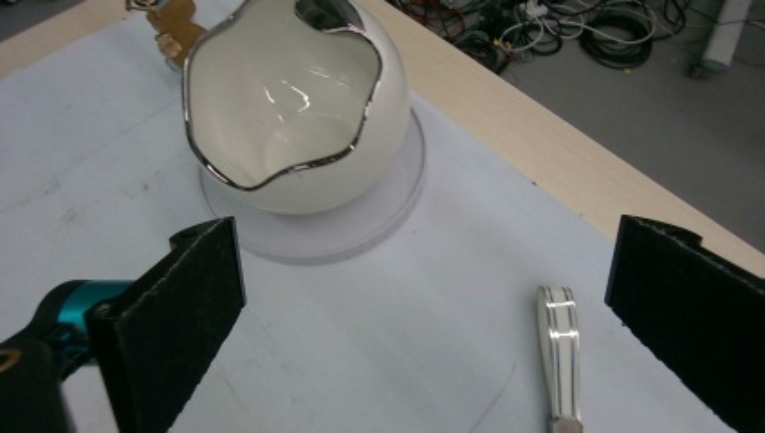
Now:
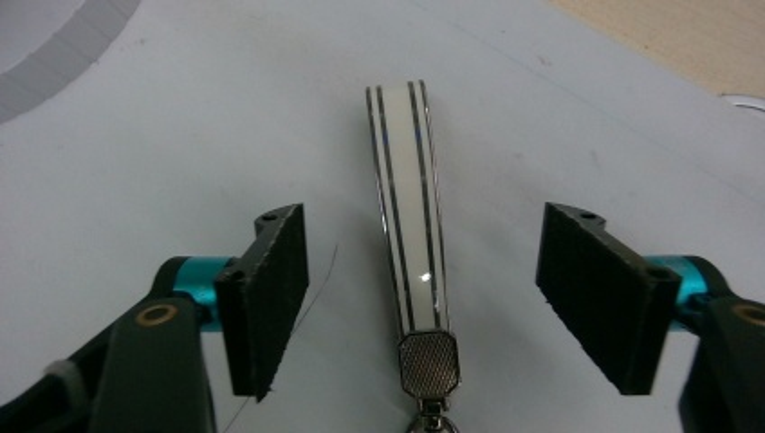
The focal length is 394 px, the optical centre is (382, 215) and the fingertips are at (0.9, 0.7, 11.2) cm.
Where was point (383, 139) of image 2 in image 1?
[554, 321]
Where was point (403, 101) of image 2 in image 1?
[562, 300]
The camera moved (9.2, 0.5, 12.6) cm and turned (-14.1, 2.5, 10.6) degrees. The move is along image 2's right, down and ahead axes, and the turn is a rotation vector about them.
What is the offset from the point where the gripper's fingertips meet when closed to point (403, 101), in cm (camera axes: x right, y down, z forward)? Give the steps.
Same point in image 1: (562, 300)
Lens distortion: small
With the camera's turn undone = (562, 300) rotated by (14.1, -2.5, -10.6) degrees = (543, 170)
Shift in x = 543 − 403 = 140 px
Pixels from centre = 543 − 382 = 161 px
Depth = (focal length × move right − pixels from centre × move ahead) ÷ shift = (394 × 9.2 − 161 × 12.6) ÷ 140 = (3624.8 − 2028.6) ÷ 140 = 1596.2 ÷ 140 = 11.4 cm
Right of the camera = (x − centre x) × depth ÷ focal length = (403 − 382) × 11.4 ÷ 394 = 0.6 cm
Down from the camera = (y − centre y) × depth ÷ focal length = (101 − 215) × 11.4 ÷ 394 = -3.3 cm
Offset = (right, down, depth) − fingertips = (0.6, -3.3, 11.4) − (0.9, 0.7, 11.2) = (-0.3, -4.0, 0.2) cm
Would closing now pinch that exact spot? no
